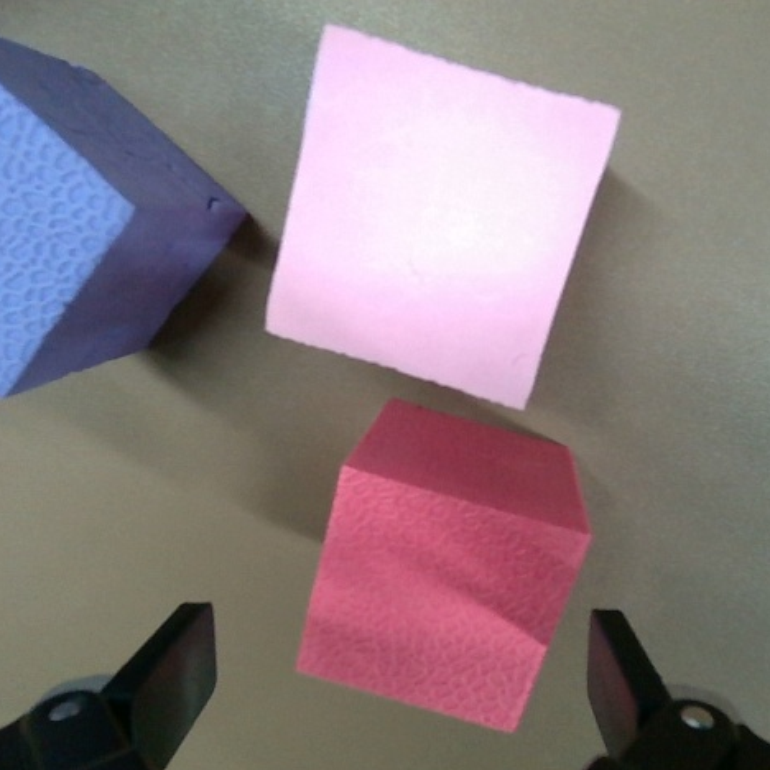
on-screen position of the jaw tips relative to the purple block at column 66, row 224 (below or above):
below
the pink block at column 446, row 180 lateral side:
right
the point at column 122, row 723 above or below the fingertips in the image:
below
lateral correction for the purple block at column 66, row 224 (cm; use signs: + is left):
7
